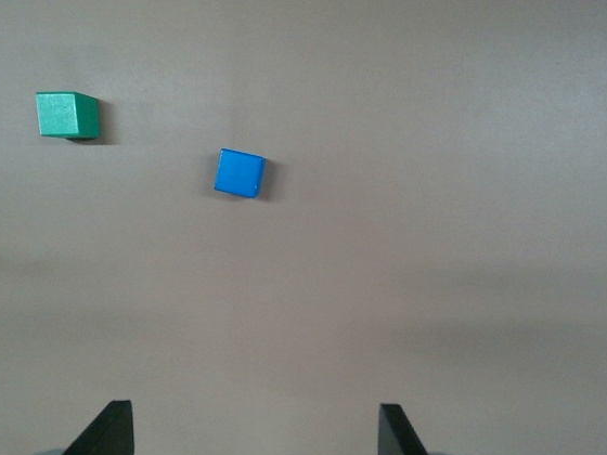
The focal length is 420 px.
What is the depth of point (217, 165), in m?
0.543
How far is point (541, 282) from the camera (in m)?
0.552
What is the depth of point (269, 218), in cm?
55.5
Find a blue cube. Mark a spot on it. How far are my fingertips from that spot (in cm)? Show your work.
Where the fingertips would meet: at (260, 414), depth ~ 16.4 cm
Blue cube: at (240, 168), depth ~ 49.5 cm
Forward = object depth - fingertip depth = 49.5 - 16.4 = 33.1 cm
Right of the fingertips ~ -4.6 cm
Down from the fingertips ~ -17.0 cm
Distance = sqrt(forward**2 + right**2 + down**2) = sqrt(33.1**2 + (-4.6)**2 + (-17.0)**2) = 37.5 cm
